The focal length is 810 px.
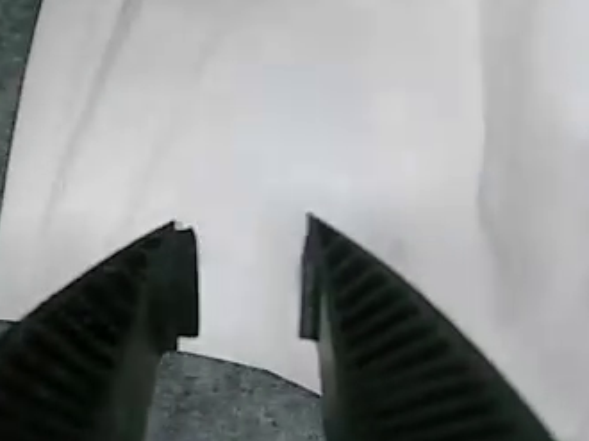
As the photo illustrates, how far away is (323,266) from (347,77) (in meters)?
0.059

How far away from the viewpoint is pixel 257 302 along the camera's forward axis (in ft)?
0.638

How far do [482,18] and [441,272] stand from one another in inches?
2.36

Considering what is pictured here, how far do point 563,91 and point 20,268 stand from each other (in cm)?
12.7

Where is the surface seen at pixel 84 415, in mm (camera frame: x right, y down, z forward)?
(-23, 22, 92)

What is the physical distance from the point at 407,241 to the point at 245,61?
0.056m

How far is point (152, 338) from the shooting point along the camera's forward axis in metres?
0.117

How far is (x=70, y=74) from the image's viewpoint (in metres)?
0.164

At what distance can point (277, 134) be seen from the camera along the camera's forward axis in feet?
0.572

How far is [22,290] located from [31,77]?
54mm

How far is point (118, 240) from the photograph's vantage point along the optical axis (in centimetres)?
18.5

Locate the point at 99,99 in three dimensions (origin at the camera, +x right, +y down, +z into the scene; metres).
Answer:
(-0.041, -0.025, 0.167)

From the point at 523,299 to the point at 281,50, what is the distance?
0.083 m

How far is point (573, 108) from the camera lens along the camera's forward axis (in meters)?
0.172

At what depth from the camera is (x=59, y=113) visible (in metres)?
0.168

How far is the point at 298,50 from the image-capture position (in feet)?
0.543

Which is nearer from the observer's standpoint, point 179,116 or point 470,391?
point 470,391

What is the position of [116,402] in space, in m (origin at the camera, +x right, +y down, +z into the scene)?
(-0.021, 0.021, 0.098)

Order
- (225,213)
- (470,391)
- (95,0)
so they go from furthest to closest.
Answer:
1. (225,213)
2. (95,0)
3. (470,391)

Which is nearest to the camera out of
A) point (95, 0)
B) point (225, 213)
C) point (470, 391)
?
point (470, 391)

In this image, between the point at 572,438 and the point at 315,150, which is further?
the point at 572,438

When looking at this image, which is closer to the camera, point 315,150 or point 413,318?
point 413,318

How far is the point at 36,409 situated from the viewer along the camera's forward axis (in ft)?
0.302
